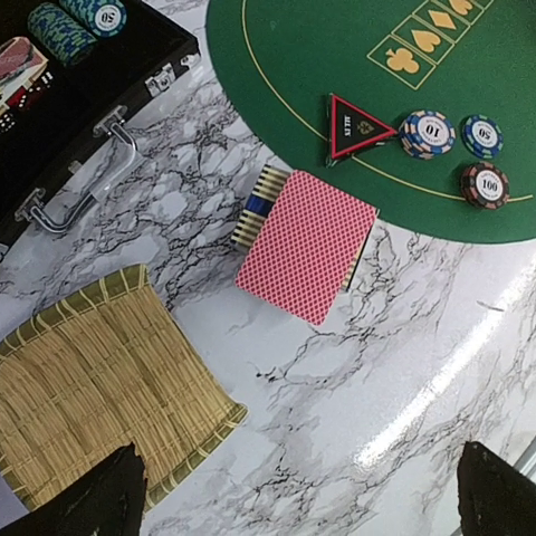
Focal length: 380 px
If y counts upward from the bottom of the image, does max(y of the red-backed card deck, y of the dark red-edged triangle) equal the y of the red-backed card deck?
no
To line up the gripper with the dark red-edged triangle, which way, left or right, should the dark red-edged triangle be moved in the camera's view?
left
